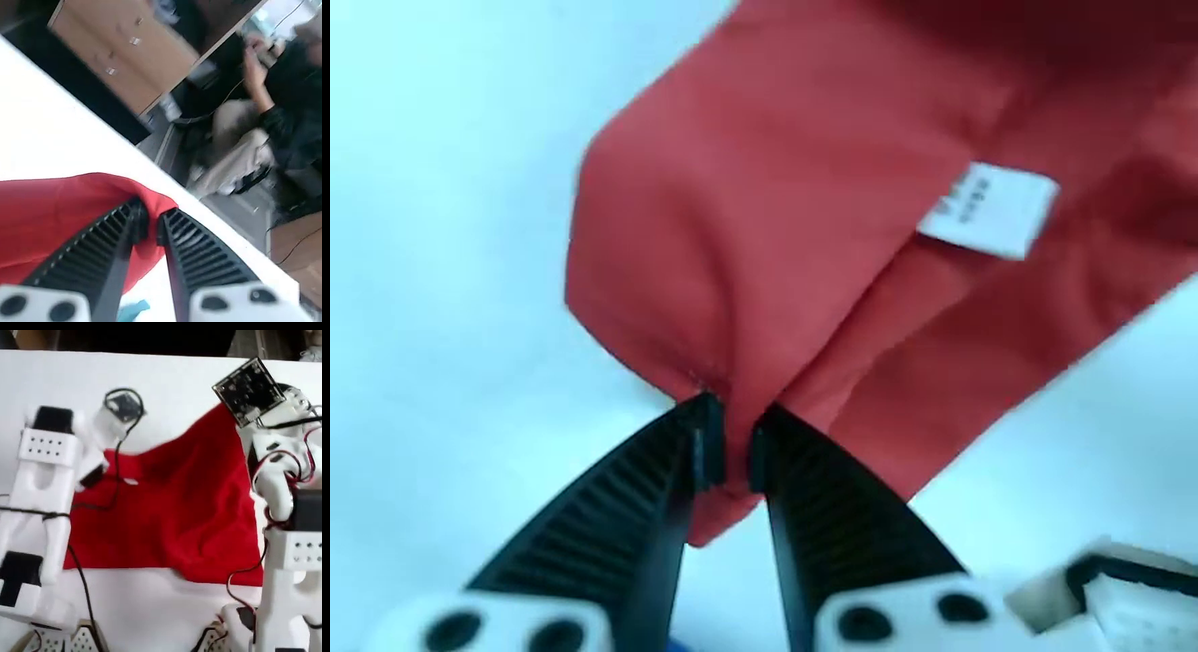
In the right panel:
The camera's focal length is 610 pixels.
**Question:** is the point at [377, 338] nearer to camera compared to the point at [652, 24]
**Answer:** No

**Question:** What distance separates the point at [373, 239] from the camera?
**Answer:** The depth is 0.222 metres.

**Question:** distance from camera to the point at [544, 127]?
**Answer:** 0.206 metres.

**Question:** Estimate how far the point at [373, 239] lies from the point at [377, 338] in the physical scene.
**Answer:** It's about 0.039 metres.

**Question:** Estimate how far from the lens the point at [472, 27] is.
**Answer:** 0.198 metres or so.

**Question:** Estimate the camera's range to the point at [536, 445].
**Answer:** It's 0.244 metres away.

